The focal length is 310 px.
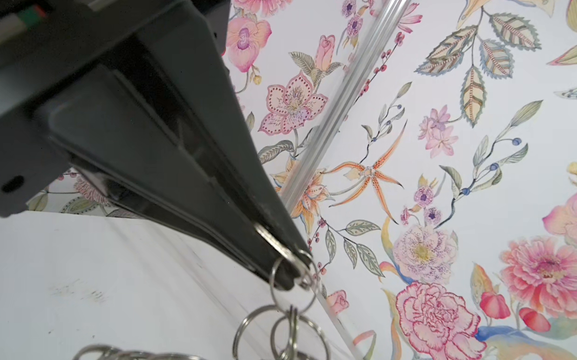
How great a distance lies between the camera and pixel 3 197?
92 mm

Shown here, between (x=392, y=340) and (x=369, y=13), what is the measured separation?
2.133 feet

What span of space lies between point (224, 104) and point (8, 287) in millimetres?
492

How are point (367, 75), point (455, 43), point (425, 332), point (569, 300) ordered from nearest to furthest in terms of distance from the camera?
point (569, 300) → point (425, 332) → point (455, 43) → point (367, 75)

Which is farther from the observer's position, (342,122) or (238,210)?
(342,122)

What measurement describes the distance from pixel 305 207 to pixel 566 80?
568mm

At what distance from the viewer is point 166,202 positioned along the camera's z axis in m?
0.084

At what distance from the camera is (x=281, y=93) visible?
70.7 centimetres

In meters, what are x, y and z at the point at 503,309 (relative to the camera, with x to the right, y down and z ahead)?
(0.346, 0.196, 0.493)

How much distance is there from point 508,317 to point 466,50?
44.7 centimetres

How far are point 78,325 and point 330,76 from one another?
25.61 inches

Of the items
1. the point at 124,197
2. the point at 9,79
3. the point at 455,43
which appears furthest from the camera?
the point at 455,43

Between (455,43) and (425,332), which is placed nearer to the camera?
(425,332)

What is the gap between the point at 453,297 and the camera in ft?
1.806

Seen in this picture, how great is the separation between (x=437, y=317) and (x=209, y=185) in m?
0.607

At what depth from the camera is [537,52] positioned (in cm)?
51.9

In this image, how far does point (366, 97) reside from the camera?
75.8cm

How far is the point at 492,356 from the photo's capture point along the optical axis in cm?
49.3

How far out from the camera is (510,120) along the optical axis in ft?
1.746

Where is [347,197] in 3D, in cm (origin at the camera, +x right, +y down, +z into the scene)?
(14.3, 4.0, 75.5)

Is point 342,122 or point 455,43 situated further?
point 342,122

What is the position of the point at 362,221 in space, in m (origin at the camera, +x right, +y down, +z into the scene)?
(0.170, 0.091, 0.714)

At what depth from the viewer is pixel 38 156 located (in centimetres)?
8.9
